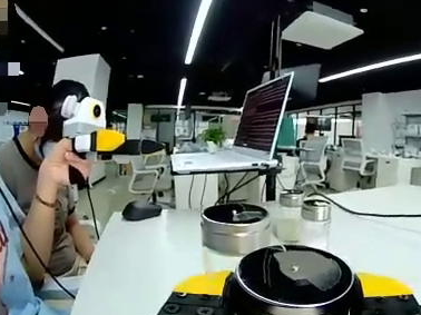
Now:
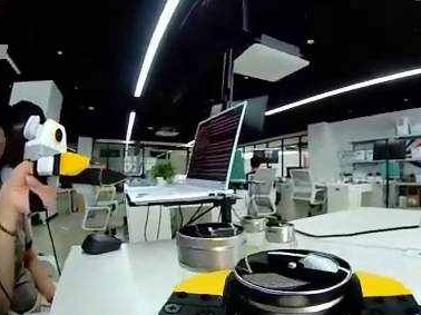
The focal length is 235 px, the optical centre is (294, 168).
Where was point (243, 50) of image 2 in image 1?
[295, 18]
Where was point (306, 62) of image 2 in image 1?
[361, 31]
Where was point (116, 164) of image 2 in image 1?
[167, 128]
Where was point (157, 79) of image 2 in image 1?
[207, 47]
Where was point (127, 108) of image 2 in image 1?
[178, 75]
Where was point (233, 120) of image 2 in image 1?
[280, 90]
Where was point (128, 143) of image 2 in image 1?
[180, 107]
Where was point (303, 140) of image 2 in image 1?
[357, 109]
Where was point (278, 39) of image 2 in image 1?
[331, 7]
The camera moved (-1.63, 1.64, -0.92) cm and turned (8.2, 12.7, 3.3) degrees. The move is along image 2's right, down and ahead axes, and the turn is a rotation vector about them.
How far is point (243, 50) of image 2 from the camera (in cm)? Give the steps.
In image 1: (295, 18)
Lens distortion: too large to triangulate
Depth by eye ≈ 277.6 cm
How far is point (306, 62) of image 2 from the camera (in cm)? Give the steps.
In image 1: (361, 31)
Lens distortion: too large to triangulate
Depth by eye ≈ 312.3 cm
